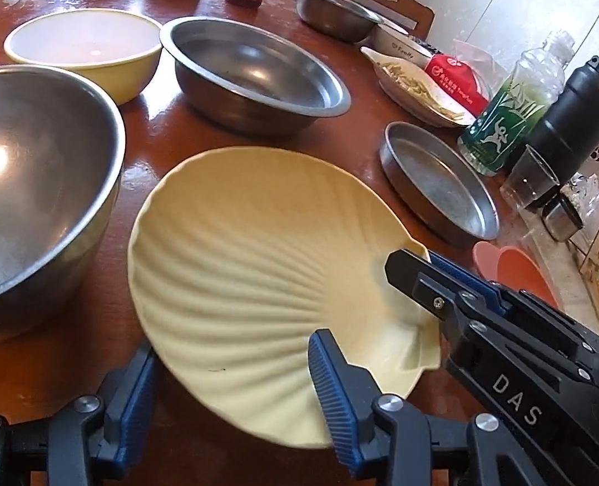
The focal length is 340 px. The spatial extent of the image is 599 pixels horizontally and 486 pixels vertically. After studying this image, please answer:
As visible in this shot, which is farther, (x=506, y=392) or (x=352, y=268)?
(x=352, y=268)

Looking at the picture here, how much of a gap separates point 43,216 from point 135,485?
0.365 feet

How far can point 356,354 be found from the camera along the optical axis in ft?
0.49

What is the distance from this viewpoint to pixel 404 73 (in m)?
0.47

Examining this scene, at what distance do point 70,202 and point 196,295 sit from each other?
0.06 m

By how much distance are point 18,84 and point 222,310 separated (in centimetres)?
13.5

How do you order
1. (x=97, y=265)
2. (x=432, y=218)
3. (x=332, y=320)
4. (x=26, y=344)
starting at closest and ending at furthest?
(x=26, y=344) → (x=97, y=265) → (x=332, y=320) → (x=432, y=218)

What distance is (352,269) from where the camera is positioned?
0.18 m

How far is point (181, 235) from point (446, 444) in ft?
0.40

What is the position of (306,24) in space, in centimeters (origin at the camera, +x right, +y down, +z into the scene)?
(2.7, -38.0, 50.9)

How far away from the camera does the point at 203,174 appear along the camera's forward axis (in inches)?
5.86

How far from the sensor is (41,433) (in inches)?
2.22

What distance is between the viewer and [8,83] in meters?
0.10

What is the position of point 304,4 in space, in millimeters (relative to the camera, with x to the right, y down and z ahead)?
(26, -399, 475)

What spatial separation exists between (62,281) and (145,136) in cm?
14.1

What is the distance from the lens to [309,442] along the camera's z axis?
10.2 centimetres

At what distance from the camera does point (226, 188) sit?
158 mm

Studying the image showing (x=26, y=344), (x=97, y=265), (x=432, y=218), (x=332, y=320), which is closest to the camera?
(x=26, y=344)

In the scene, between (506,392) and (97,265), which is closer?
(506,392)

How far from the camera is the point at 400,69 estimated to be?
471 millimetres

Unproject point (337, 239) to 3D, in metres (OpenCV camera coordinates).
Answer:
(0.020, -0.002, 0.181)
